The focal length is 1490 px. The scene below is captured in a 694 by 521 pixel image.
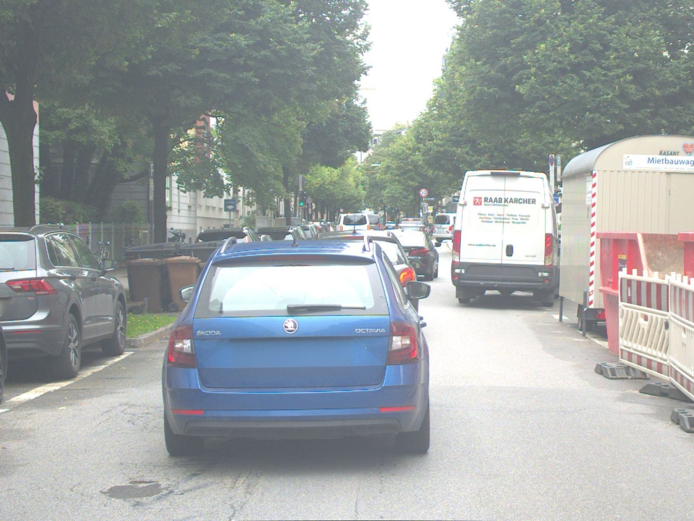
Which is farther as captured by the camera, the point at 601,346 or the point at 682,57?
the point at 682,57

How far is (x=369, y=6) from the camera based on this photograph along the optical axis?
31.9 m

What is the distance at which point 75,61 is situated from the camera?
966 inches

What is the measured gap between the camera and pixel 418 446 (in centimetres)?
951

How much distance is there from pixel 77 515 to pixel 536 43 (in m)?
27.3

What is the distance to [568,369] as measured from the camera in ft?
53.6

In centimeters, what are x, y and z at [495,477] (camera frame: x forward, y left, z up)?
(906, -91, -131)

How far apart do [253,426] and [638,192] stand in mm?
13268

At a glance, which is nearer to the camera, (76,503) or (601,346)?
(76,503)

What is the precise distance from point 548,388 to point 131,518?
22.8ft

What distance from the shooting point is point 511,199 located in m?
28.6

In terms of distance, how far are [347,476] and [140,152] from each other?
42487mm

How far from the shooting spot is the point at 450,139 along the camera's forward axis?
69777 millimetres

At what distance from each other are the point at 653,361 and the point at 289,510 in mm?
7511

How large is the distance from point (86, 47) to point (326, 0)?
933 centimetres

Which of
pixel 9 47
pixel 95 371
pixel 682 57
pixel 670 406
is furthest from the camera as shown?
pixel 682 57

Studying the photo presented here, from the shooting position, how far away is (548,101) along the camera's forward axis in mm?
35869

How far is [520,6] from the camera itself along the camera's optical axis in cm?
3417

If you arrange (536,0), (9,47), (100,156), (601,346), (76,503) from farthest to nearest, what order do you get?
(100,156) > (536,0) > (9,47) > (601,346) > (76,503)

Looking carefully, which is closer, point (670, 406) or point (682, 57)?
point (670, 406)

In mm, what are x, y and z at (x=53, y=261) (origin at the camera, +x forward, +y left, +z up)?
(15481, 3055, -12)

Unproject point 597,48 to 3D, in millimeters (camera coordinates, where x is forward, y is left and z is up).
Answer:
(35618, -6001, 5035)

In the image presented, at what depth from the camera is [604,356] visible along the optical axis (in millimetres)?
17927
